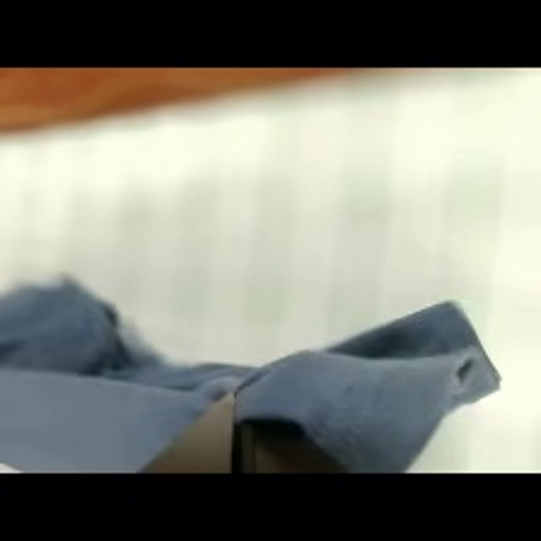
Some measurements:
Between the surface at <107, 276> and the surface at <363, 184>, what's the distance in cm? A rough figure will do. Answer in JSON.
=> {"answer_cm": 27}
Quick one: depth of the surface at <363, 184> in cm? A rough figure will do. Answer in JSON.
=> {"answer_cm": 45}
The surface at <266, 131>: more than 30cm from the lens or not? Answer in JSON.
=> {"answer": true}
